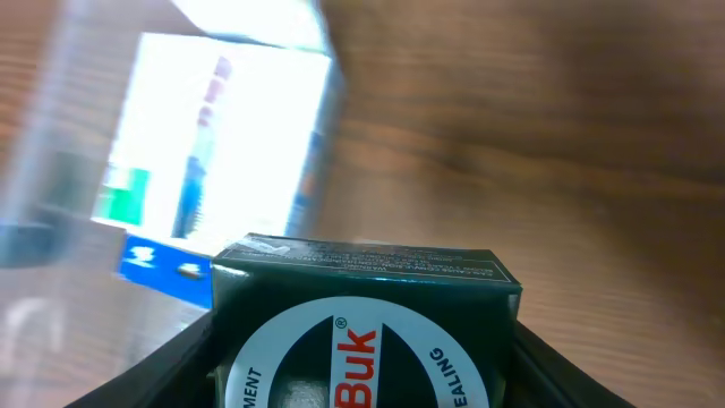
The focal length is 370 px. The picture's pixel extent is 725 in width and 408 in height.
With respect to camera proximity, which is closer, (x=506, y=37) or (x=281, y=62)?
(x=281, y=62)

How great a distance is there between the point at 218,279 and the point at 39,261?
1.024ft

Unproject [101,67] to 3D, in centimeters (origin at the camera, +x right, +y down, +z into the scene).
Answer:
(-21.4, -11.2, 30.3)

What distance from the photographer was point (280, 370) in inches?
3.01

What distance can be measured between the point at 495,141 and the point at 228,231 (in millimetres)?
171

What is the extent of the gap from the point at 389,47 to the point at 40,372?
0.353m

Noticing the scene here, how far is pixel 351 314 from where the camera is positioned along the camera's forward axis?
7.2 centimetres

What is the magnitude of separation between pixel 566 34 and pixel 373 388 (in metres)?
0.251

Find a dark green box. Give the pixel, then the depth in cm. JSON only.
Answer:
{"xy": [363, 323], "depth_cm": 7.2}

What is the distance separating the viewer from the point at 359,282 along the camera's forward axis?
71 millimetres

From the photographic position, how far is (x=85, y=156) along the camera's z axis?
0.294 m

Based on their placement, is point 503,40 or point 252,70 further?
point 503,40

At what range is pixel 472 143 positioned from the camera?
23.5cm

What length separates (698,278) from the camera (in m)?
0.201

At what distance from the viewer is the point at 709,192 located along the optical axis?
205 millimetres

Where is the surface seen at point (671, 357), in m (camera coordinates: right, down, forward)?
(0.170, 0.085, 0.199)

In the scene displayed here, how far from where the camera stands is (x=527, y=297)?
21.7cm

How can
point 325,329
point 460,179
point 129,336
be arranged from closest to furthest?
point 325,329, point 460,179, point 129,336
